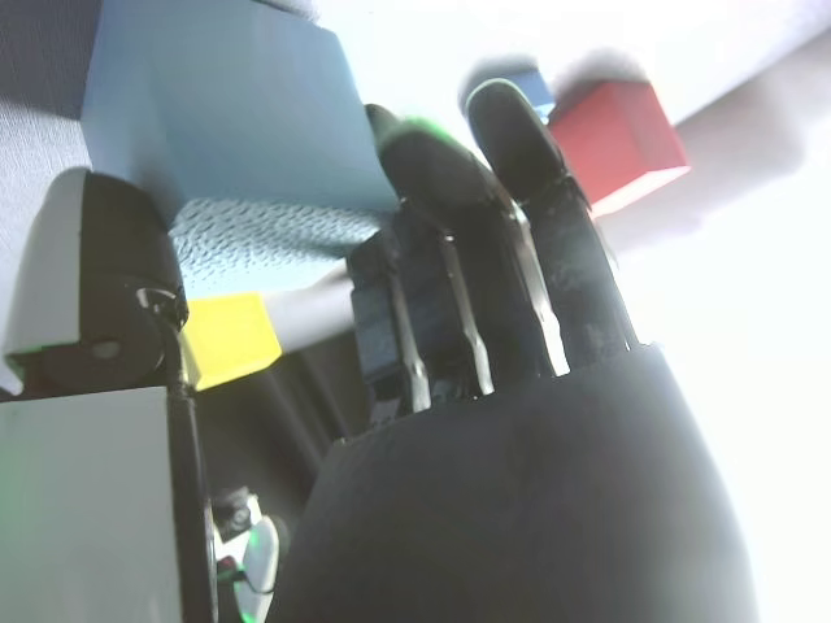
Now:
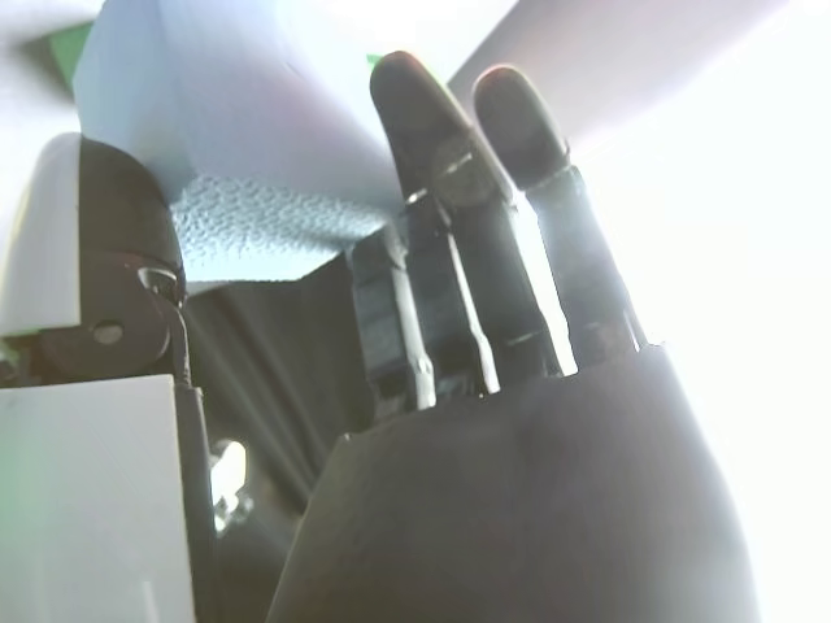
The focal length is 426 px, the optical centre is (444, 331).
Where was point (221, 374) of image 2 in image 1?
[298, 424]
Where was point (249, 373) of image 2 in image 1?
[322, 424]
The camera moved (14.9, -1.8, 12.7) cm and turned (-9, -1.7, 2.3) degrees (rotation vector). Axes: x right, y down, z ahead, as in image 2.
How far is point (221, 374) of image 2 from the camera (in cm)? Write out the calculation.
Same point in image 1: (298, 424)
Lens distortion: small
Corrected for the turn = (298, 424) rotated by (9, 1.7, -2.3) degrees = (317, 360)
Disparity in x = 317 - 221 = 96 px
Pixels from centre = 317 - 444 = -127 px
Depth = (focal length * move right - pixels from centre * move ahead) / disparity = (426 * 14.9 - (-127) * 12.7) / 96 = (6347.4 - (-1612.9)) / 96 = 7960.3 / 96 = 82.9 cm
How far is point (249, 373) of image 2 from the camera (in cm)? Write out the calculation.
Same point in image 1: (322, 424)
Lens distortion: small
Corrected for the turn = (322, 424) rotated by (9, 1.7, -2.3) degrees = (340, 360)
Disparity in x = 340 - 249 = 91 px
Pixels from centre = 340 - 444 = -104 px
Depth = (focal length * move right - pixels from centre * move ahead) / disparity = (426 * 14.9 - (-104) * 12.7) / 91 = (6347.4 - (-1320.8)) / 91 = 7668.2 / 91 = 84.3 cm
